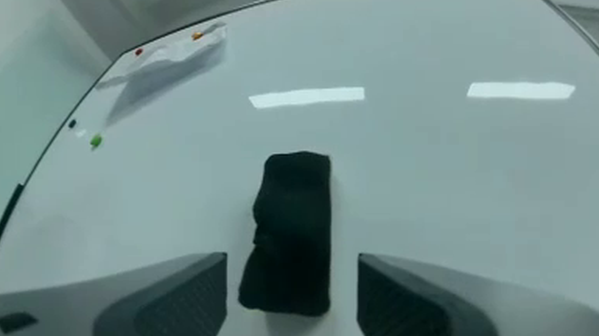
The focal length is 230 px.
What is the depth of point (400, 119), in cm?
20.6
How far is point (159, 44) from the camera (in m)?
0.601
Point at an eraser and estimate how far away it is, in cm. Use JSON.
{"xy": [291, 232], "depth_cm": 13.2}
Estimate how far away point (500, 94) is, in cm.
18.7
